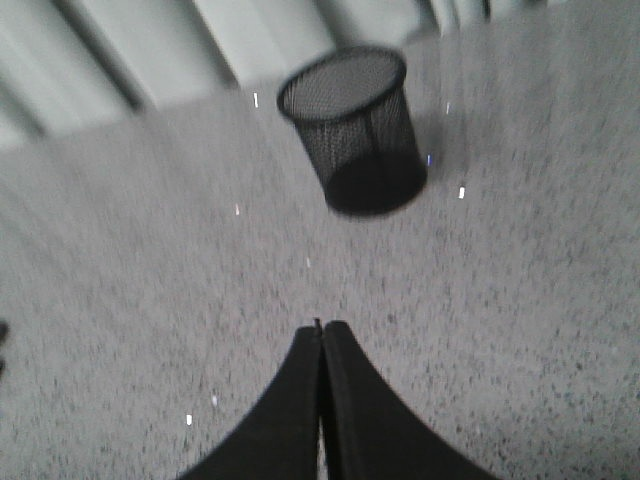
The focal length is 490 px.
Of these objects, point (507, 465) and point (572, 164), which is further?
point (572, 164)

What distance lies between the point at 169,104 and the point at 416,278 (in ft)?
1.464

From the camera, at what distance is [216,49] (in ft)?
1.978

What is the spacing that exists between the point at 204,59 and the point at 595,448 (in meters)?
0.561

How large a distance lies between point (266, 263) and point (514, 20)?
350mm

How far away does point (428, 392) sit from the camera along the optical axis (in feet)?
0.851

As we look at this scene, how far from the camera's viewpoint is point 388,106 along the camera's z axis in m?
0.309

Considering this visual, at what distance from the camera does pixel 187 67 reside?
60.8 centimetres

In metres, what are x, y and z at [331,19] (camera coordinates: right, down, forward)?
(0.009, -0.245, 0.575)

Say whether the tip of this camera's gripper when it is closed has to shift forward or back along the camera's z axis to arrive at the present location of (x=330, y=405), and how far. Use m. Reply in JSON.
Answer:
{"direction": "back", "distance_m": 0.027}

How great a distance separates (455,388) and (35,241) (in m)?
0.435

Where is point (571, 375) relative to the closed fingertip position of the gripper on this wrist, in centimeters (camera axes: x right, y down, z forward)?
(12.1, 4.0, 12.5)

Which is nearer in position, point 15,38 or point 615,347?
point 615,347

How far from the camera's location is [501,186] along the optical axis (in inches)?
13.47

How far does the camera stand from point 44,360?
0.370 metres

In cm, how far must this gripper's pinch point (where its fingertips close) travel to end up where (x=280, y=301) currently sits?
22.2

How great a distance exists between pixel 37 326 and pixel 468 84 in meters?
0.419

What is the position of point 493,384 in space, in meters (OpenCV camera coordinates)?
(0.086, 0.079, 0.251)

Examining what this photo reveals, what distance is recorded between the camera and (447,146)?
391mm

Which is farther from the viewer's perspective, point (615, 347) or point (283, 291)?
point (283, 291)

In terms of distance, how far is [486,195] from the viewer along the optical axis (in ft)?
1.118

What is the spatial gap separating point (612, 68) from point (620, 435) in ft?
0.961

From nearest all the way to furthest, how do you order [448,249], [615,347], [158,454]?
1. [615,347]
2. [158,454]
3. [448,249]

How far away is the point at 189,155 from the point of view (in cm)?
51.6

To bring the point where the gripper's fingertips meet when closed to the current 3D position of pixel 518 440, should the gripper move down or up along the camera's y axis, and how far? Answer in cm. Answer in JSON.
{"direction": "down", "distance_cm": 6.6}

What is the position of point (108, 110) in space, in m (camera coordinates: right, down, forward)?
(-0.286, -0.158, 0.655)

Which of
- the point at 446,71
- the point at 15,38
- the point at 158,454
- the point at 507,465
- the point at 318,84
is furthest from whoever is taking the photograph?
the point at 15,38
